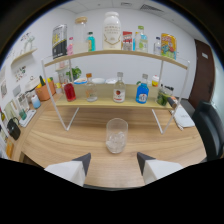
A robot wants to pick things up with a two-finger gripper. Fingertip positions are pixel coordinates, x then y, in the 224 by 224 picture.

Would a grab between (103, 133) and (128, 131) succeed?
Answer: Yes

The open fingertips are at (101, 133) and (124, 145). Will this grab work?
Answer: No

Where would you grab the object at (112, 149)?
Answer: [[103, 131], [130, 132]]

